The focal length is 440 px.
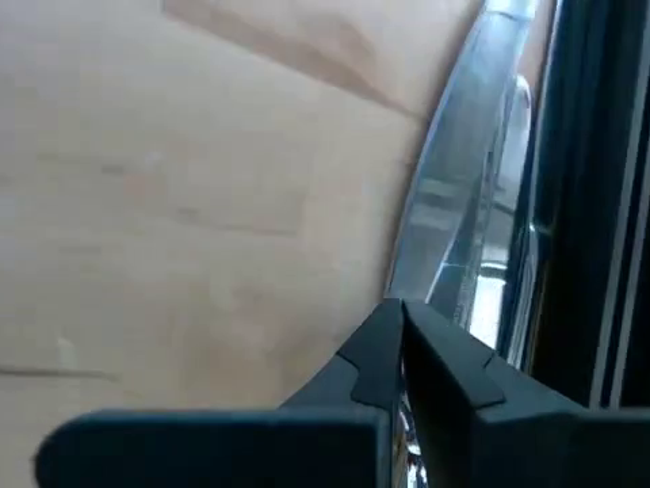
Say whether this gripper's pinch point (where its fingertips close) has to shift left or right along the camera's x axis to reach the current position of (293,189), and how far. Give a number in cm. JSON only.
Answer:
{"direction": "left", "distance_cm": 2.7}

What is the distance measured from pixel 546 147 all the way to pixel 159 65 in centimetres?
12.3

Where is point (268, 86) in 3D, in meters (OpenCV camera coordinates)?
(-0.012, -0.036, 0.101)

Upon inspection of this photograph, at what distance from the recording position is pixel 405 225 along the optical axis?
0.389ft

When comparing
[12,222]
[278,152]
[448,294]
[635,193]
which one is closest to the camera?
[12,222]

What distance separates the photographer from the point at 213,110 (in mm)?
96

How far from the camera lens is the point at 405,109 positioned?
118 mm

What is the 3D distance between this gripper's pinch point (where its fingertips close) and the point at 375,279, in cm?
1.4

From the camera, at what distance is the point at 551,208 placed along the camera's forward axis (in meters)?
0.149

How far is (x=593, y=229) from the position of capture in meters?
0.143

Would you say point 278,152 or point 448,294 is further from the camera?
point 448,294

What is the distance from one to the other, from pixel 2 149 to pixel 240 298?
0.166 ft

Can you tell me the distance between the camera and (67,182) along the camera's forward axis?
0.278 feet

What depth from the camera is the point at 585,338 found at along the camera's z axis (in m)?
0.139

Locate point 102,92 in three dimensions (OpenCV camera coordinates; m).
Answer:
(-0.042, -0.029, 0.086)

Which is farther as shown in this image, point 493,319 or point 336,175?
point 493,319

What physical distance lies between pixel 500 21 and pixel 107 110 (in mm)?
111

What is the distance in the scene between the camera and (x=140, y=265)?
0.091m

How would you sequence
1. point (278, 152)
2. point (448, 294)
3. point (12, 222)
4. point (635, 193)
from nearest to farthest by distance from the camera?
point (12, 222), point (278, 152), point (448, 294), point (635, 193)

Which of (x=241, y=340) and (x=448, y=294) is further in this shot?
(x=448, y=294)

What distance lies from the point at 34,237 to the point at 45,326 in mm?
16

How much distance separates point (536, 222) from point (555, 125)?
3.5cm

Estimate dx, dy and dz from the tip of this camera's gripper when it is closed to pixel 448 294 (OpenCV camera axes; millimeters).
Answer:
(17, -4, 19)

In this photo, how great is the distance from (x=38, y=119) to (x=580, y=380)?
6.36 inches

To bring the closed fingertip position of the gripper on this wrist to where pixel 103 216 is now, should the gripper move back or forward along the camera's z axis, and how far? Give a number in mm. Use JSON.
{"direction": "back", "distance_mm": 20}

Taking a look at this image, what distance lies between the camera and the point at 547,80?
145mm

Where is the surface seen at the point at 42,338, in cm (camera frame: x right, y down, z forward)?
(-5.1, 1.7, 8.4)
